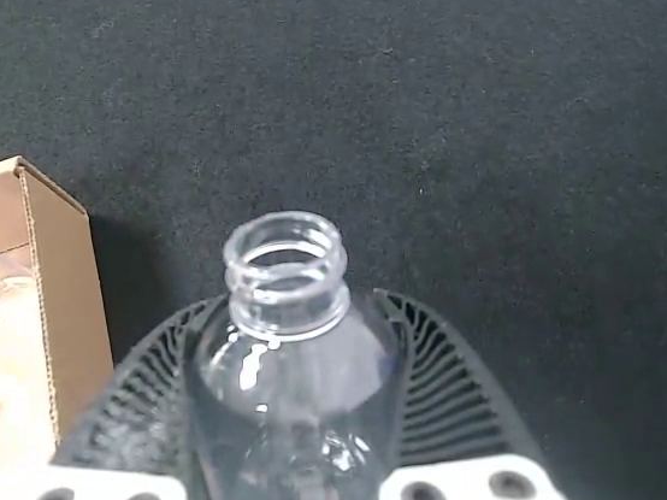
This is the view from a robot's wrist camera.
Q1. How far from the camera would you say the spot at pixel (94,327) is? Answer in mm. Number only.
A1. 215

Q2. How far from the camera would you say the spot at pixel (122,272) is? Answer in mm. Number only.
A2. 237

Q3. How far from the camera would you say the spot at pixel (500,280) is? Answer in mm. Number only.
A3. 214

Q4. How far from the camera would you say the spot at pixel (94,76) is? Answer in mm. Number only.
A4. 271

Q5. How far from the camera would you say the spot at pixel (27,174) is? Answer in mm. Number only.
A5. 204

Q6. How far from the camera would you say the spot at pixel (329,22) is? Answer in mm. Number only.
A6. 265

